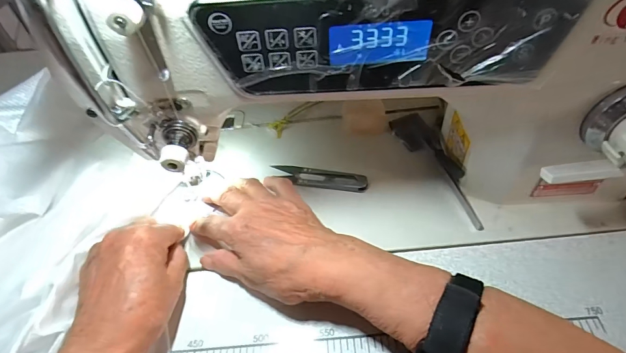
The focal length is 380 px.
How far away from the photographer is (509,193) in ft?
1.109

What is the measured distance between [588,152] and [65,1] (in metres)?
0.358

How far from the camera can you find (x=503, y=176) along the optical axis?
0.323 metres

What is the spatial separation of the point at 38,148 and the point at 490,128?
367 mm

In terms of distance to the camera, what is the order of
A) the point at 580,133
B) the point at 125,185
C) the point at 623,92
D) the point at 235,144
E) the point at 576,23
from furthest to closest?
the point at 235,144
the point at 125,185
the point at 580,133
the point at 623,92
the point at 576,23

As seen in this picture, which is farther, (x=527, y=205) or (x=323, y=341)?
(x=527, y=205)

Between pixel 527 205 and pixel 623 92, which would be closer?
pixel 623 92

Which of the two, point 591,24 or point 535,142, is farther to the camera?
point 535,142

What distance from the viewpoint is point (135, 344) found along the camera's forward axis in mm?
245

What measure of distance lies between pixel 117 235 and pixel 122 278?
0.032 m

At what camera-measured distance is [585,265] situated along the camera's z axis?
305mm

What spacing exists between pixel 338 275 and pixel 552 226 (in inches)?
8.03

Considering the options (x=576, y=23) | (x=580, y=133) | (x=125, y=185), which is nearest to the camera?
(x=576, y=23)

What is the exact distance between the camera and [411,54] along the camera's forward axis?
221 millimetres

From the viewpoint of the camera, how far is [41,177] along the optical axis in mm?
302

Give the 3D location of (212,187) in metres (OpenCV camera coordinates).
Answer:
(-0.102, 0.012, 0.387)

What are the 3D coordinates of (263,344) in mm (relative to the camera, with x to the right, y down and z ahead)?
(-37, 127, 287)

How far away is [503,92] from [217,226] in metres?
0.238

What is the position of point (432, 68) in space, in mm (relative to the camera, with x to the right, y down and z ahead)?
(71, -65, 227)

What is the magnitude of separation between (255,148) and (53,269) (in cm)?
21.4

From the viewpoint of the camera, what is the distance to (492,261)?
1.031 feet

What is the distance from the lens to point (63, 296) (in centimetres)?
26.5

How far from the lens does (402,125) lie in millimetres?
413
